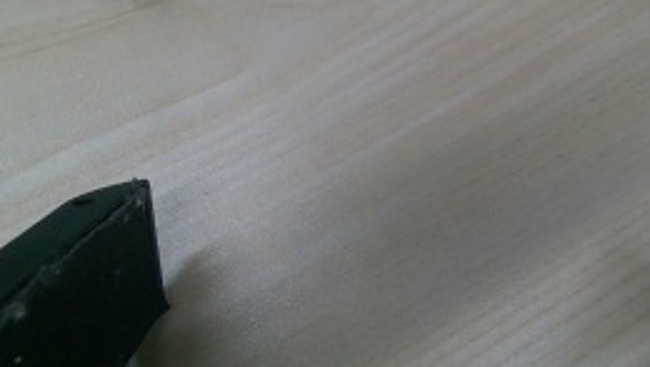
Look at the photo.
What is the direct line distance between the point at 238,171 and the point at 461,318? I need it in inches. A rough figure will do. Roughly 2 inches.
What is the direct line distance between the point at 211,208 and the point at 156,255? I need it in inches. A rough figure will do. Roughly 1 inch.
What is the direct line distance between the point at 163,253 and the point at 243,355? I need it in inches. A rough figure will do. Roughly 1 inch.
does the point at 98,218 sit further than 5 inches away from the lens No.
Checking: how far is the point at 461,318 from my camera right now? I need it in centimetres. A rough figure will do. Roughly 10 centimetres.
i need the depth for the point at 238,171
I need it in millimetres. Roughly 115 millimetres.
